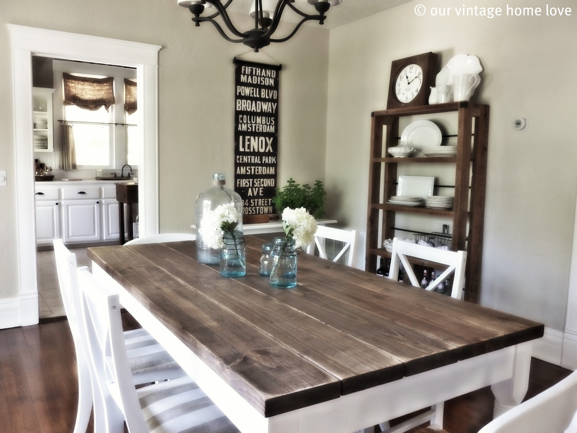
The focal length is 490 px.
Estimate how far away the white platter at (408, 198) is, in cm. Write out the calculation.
Edge pixels: (389, 198), (423, 199)
True size ≈ 23.7 cm
Size in the image = √((423 − 389)² + (199 − 198)²) = 34 px
Distance = focal length × true size ÷ size in the image = 490 × 23.7 ÷ 34 = 341.6 cm
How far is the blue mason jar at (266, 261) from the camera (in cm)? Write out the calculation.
Edge pixels: (268, 243), (263, 275)
True size ≈ 13.0 cm
Size in the image = √((268 − 263)² + (275 − 243)²) = 32 px
Distance = focal length × true size ÷ size in the image = 490 × 13.0 ÷ 32 = 199.1 cm
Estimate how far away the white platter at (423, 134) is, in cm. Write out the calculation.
Edge pixels: (401, 134), (442, 134)
True size ≈ 29.9 cm
Size in the image = 442 − 401 = 41 px
Distance = focal length × true size ÷ size in the image = 490 × 29.9 ÷ 41 = 357.3 cm
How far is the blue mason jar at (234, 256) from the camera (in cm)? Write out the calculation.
Edge pixels: (233, 230), (232, 277)
True size ≈ 17.9 cm
Size in the image = √((233 − 232)² + (277 − 230)²) = 47 px
Distance = focal length × true size ÷ size in the image = 490 × 17.9 ÷ 47 = 186.6 cm
